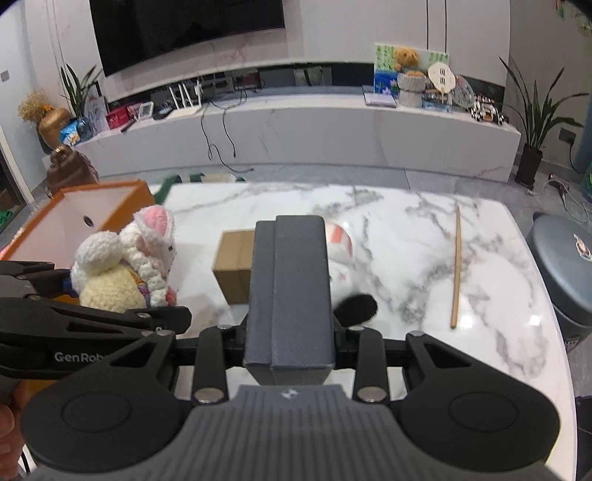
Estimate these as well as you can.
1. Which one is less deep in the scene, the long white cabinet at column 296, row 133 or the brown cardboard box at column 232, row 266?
Pretty sure it's the brown cardboard box.
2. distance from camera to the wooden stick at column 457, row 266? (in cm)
Maybe 30.1 centimeters.
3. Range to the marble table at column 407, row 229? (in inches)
Roughly 14.2 inches from the viewpoint.
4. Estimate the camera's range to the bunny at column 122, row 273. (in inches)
5.6 inches from the camera.
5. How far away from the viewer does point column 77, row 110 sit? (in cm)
It's about 135.5 centimeters away.
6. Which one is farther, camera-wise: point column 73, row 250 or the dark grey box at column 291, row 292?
Point column 73, row 250 is deeper.
